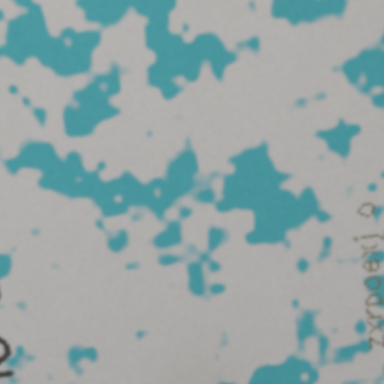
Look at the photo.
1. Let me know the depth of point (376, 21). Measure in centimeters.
It's about 11 cm away.
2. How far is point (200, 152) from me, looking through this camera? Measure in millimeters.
It's 117 mm away.
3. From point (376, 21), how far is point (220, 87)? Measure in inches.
Close to 1 in.
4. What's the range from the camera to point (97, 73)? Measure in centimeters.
11 cm.
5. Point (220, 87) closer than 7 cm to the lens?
nope
